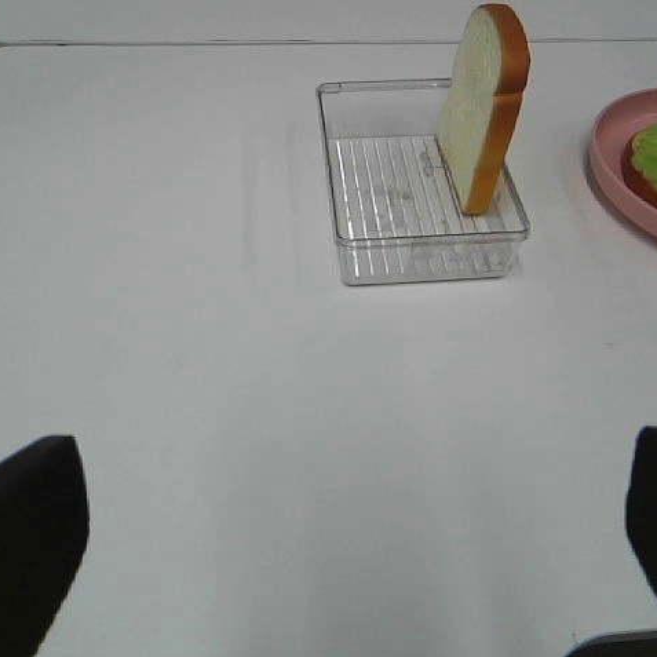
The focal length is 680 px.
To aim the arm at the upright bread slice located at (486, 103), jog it 96mm to the right and 32mm up.
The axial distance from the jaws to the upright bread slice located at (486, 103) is 386mm.
